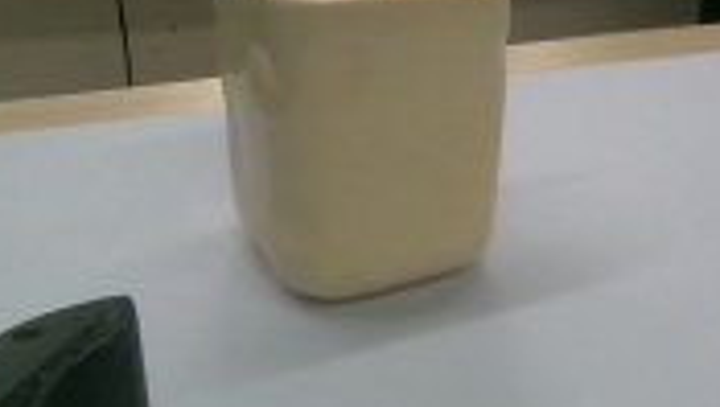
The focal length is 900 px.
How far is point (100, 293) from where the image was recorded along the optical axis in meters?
0.330

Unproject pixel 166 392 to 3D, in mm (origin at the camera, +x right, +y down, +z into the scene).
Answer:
(-58, 58, 281)

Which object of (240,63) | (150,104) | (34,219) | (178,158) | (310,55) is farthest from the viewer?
(150,104)

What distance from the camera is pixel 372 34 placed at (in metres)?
0.270

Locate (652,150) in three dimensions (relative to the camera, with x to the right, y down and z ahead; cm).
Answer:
(14.4, -2.7, 42.8)

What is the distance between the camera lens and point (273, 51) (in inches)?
10.74

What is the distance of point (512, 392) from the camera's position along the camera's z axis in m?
0.275

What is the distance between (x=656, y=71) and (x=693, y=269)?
0.219m

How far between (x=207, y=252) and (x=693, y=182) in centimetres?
21.7

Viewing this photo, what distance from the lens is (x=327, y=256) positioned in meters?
0.303

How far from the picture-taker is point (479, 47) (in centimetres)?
28.6

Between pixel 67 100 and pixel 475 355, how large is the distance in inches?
13.27

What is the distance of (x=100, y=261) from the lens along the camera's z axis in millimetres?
350

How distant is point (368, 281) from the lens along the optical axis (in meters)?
0.313

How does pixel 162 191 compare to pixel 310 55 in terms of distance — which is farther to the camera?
pixel 162 191

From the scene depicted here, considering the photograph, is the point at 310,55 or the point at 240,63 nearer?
the point at 310,55

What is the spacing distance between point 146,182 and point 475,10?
0.184 m

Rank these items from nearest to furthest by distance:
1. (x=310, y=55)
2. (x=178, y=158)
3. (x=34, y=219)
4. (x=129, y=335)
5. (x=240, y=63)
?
1. (x=129, y=335)
2. (x=310, y=55)
3. (x=240, y=63)
4. (x=34, y=219)
5. (x=178, y=158)

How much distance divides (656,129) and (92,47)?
1.210 meters

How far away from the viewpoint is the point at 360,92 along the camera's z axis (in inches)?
10.89

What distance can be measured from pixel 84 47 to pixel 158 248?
1223mm

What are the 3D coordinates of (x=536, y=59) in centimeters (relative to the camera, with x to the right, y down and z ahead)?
(12.0, -9.7, 59.9)
